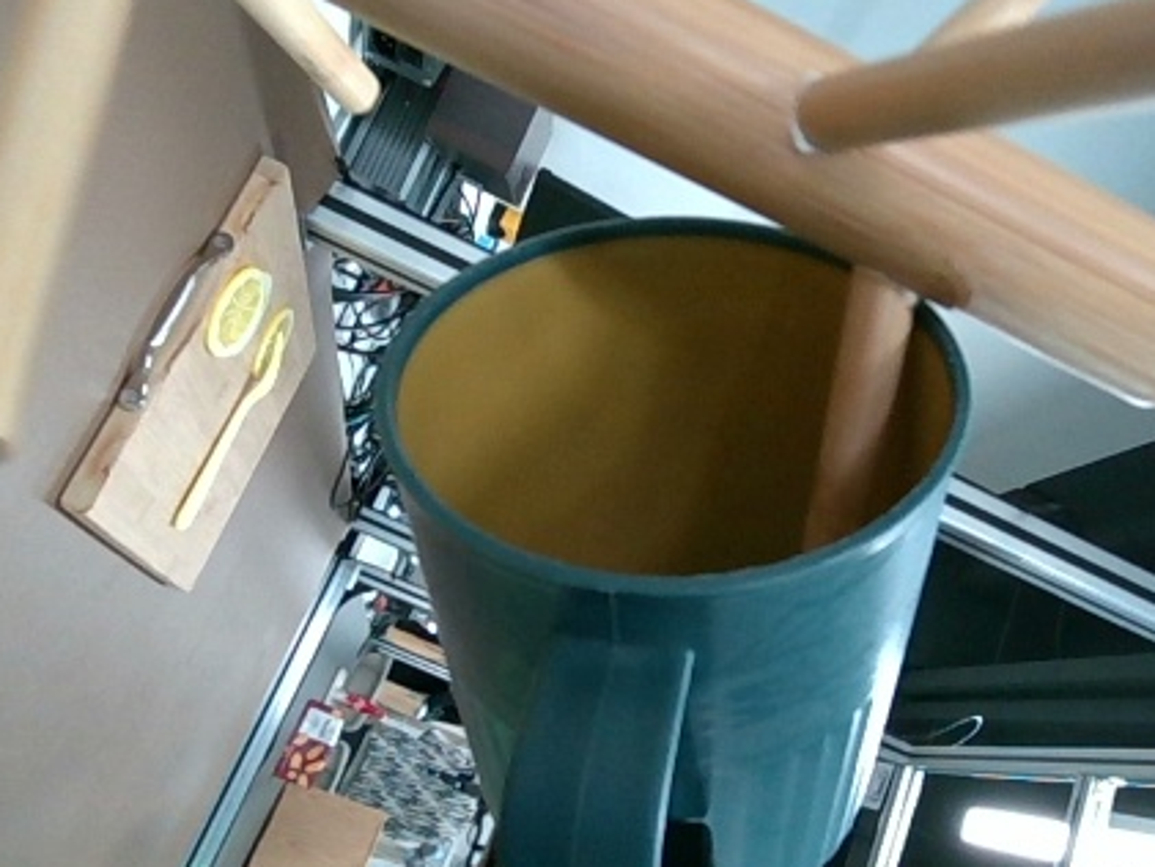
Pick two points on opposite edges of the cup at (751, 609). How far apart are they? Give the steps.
Physical size: about 6.8 cm
Edge pixels: (454, 686), (927, 565)
Apparent size = sqrt((927 - 454)^2 + (686 - 565)^2) = 488 px
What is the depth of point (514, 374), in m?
0.18
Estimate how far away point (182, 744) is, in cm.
126.4
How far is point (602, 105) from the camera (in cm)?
14.2
